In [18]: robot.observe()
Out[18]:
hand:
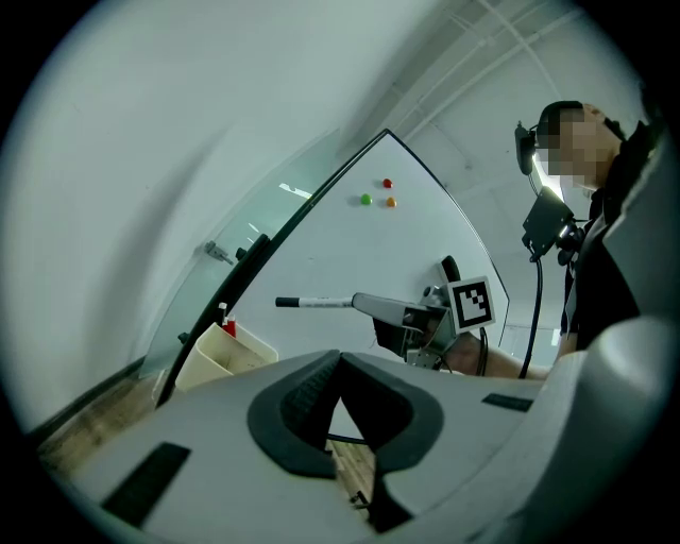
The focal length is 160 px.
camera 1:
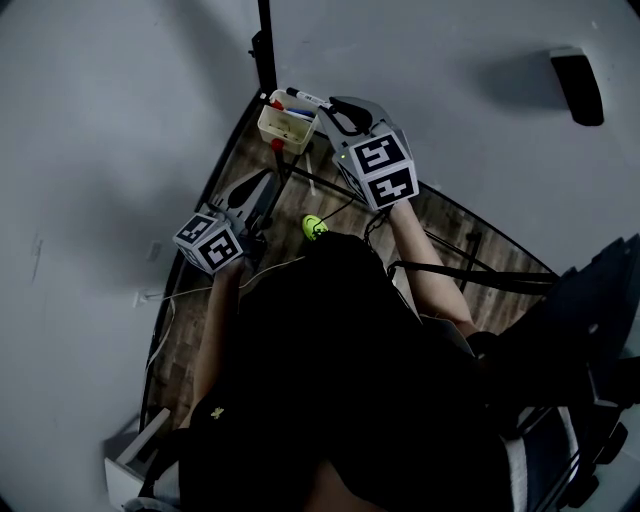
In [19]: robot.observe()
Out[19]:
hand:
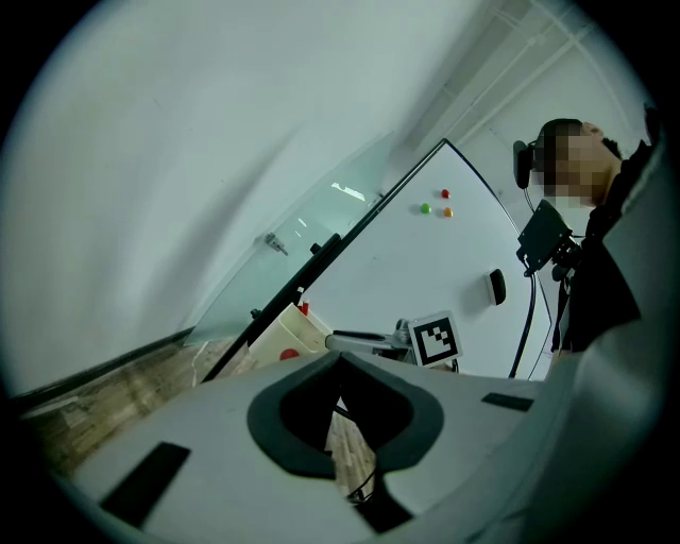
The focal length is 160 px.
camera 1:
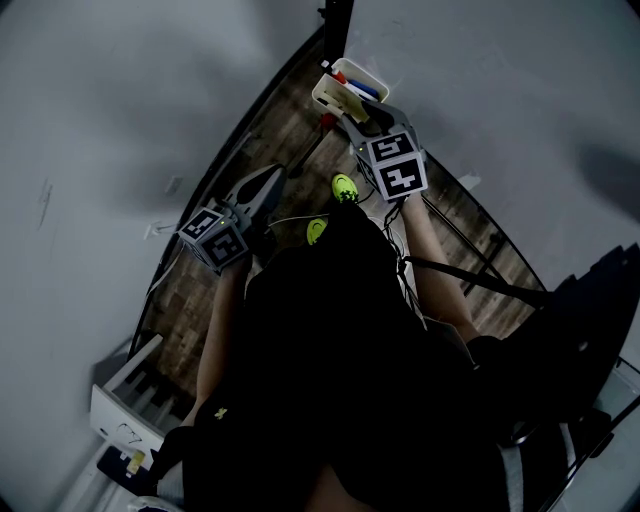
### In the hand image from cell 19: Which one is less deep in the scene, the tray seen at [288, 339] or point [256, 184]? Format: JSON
{"value": "tray seen at [288, 339]"}

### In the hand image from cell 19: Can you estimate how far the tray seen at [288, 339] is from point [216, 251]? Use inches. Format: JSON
{"value_in": 27.3}

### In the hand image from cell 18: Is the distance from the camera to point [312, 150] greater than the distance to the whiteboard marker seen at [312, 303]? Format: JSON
{"value": true}

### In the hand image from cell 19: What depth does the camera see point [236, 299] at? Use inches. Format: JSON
{"value_in": 39.7}

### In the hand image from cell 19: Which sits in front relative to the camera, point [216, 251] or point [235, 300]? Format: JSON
{"value": "point [216, 251]"}

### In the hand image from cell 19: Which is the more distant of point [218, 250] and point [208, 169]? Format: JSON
{"value": "point [218, 250]"}

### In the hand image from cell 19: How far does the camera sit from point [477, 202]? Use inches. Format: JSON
{"value_in": 16.4}

